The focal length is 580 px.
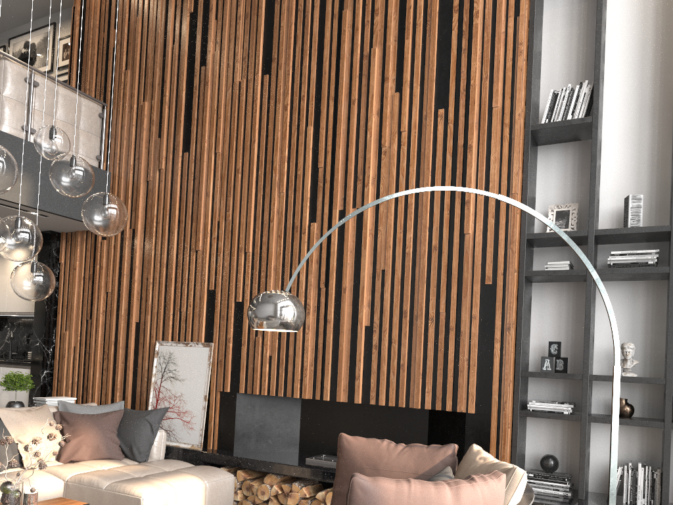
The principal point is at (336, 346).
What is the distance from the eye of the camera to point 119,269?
20.0ft

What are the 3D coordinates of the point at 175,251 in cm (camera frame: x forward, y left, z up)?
(571, 160, 94)

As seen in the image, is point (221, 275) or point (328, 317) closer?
point (328, 317)

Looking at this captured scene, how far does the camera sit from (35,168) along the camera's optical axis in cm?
544

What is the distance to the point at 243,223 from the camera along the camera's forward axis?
5314 mm

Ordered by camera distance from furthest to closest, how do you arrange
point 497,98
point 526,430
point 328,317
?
point 328,317, point 526,430, point 497,98

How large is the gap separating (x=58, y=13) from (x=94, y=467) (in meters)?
6.31

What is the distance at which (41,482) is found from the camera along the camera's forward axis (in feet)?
13.8

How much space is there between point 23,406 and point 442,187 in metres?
4.30

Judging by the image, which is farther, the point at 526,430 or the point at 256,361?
the point at 256,361

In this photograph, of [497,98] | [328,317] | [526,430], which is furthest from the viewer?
[328,317]

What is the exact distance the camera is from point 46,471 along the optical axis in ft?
14.8

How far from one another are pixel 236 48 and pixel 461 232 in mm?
2934

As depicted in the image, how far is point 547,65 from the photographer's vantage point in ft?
15.1

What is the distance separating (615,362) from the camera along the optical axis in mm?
3078

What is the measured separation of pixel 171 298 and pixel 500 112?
3428 mm

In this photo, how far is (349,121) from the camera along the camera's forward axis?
4.86 metres

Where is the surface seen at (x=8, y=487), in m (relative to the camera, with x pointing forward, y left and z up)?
(2.93, 1.67, -0.72)

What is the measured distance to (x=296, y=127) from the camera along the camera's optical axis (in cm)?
510

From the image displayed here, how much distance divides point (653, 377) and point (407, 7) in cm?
341

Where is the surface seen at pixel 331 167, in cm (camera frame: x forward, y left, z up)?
(491, 4, 153)

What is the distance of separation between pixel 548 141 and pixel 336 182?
171 cm

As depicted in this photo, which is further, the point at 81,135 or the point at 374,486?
the point at 81,135
